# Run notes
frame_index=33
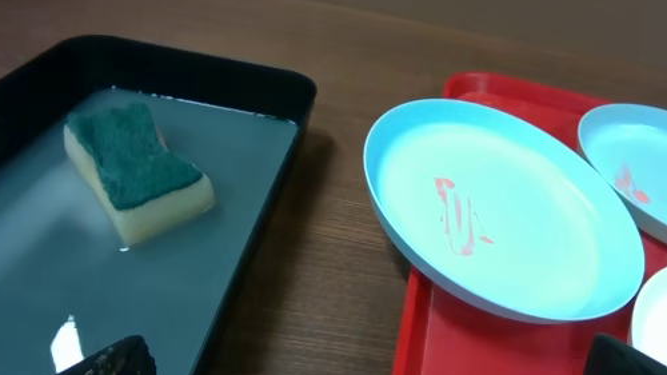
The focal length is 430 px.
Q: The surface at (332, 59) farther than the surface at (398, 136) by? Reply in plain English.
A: The gap is 142 mm.
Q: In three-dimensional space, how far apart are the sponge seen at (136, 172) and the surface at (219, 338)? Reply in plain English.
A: Close to 107 mm.
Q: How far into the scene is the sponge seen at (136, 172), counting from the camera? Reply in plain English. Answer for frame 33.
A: I'd estimate 249 mm.
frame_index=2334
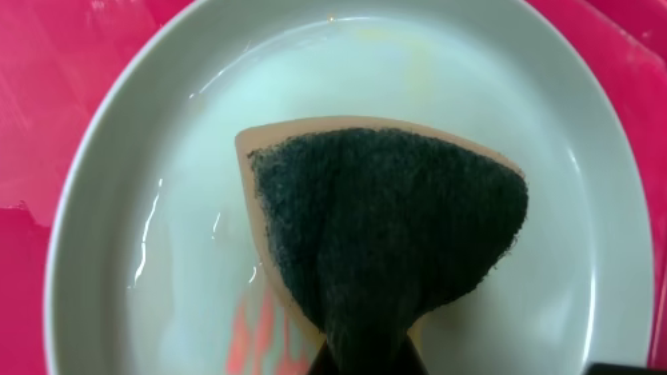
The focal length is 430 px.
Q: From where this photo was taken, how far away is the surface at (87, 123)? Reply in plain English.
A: The surface at (87, 123) sits about 113 mm away.
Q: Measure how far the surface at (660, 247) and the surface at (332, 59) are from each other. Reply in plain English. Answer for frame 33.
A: Roughly 323 mm in a straight line.
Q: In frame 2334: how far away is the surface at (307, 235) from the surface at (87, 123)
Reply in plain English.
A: Around 69 mm, point to point.
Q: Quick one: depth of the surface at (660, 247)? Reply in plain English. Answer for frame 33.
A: 277 mm, roughly.
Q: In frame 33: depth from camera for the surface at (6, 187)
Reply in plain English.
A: About 268 mm.
